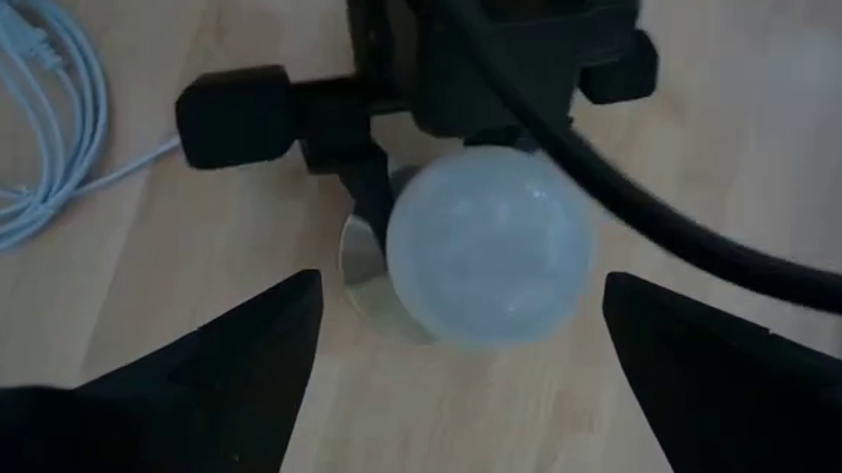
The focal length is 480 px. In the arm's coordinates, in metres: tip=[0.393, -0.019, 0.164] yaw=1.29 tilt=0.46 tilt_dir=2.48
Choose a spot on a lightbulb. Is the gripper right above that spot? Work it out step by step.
Lightbulb: pixel (487, 262)
Going straight down, the gripper lands at: (432, 279)
Error right in the picture ≈ 0.015 m
Error up in the picture ≈ 0.005 m
Picture right, in the arm's axes = (cos(yaw), sin(yaw)) = (cos(1.29), sin(1.29)) = (0.277, 0.961)
Picture up, in the arm's axes = (-sin(yaw), cos(yaw)) = (-0.961, 0.277)
Move = error right × picture right + error up × picture up = 0.015 × (0.277, 0.961) + 0.005 × (-0.961, 0.277) = (-0.001, 0.016) m
New position = tip + move = (0.393, -0.019) + (-0.001, 0.016) = (0.392, -0.003) m
Length of the move = √((-0.001)² + 0.016²) = 0.016 m
Lined up (within 0.02 m)? 0.016 < 0.02, so yes
